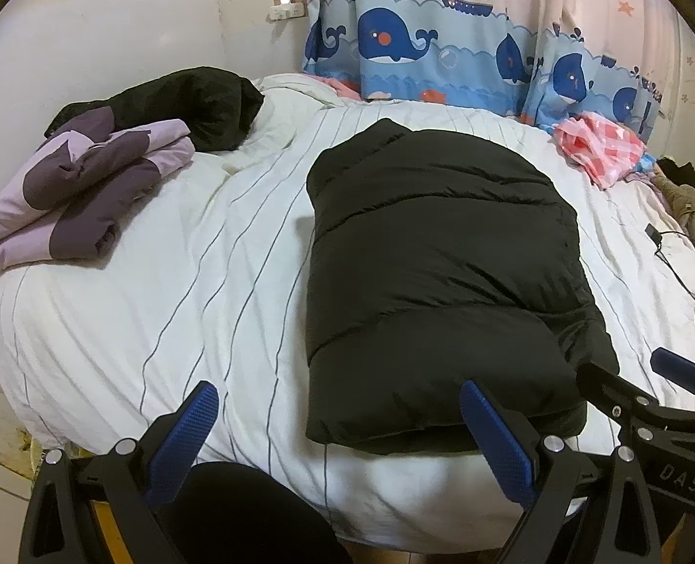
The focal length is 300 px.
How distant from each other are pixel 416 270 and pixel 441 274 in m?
0.016

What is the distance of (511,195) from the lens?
225mm

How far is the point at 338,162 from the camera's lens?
34.3cm

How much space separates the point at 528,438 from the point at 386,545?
0.254 metres

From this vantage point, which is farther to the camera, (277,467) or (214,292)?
(214,292)

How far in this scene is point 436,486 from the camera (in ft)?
0.610

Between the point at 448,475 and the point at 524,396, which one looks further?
the point at 448,475

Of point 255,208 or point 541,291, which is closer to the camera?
point 541,291

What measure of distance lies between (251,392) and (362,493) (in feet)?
0.426

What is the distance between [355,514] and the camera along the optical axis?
18.9cm

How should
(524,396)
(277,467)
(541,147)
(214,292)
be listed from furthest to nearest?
(541,147) > (214,292) > (277,467) > (524,396)

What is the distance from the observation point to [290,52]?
0.975 meters

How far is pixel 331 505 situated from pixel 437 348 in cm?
16.6

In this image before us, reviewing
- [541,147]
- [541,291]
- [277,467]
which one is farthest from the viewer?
[541,147]

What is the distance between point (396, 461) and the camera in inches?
7.83

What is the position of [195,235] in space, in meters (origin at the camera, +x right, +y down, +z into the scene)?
(-0.237, -0.075, 0.418)

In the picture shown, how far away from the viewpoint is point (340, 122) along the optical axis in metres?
0.812

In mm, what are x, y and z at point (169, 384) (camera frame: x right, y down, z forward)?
(-172, 96, 236)

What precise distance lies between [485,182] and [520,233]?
7.1cm

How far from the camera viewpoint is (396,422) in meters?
0.141

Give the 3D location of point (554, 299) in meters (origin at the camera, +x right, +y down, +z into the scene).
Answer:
(0.144, 0.010, 0.170)

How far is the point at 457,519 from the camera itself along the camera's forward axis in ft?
0.572

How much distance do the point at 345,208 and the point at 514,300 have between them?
158 mm
